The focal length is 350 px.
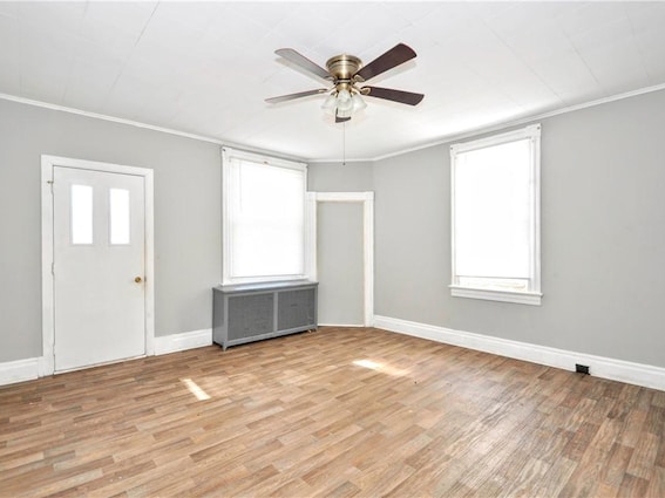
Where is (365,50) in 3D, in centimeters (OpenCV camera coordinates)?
(23, -142, 249)

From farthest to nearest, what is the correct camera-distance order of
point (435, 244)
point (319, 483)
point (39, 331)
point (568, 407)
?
point (435, 244), point (39, 331), point (568, 407), point (319, 483)

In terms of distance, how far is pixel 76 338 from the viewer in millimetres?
3568

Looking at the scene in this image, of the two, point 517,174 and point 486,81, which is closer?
point 486,81

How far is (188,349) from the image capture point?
431 centimetres

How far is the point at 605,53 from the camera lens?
259 centimetres

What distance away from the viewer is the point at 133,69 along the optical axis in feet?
9.07

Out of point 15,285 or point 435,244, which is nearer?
point 15,285

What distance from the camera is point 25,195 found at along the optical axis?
3.31 m

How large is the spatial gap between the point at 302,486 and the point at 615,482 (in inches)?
68.0

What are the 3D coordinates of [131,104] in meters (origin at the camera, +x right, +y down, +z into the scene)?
(-2.01, -1.44, 3.45)

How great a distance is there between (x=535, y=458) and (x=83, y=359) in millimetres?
4119

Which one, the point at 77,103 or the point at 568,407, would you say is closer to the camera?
the point at 568,407

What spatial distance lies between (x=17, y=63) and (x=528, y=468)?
14.9 feet

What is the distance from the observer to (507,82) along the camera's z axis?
9.94 feet

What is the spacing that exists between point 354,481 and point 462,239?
10.8 ft

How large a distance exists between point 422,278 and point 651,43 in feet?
10.6

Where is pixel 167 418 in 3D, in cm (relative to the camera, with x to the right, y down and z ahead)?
(-124, 128, 259)

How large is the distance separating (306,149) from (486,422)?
394cm

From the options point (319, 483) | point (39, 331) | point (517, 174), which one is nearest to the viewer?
point (319, 483)

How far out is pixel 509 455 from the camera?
2.17m

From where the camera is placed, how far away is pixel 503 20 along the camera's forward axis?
2.20 meters

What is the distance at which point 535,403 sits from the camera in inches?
114
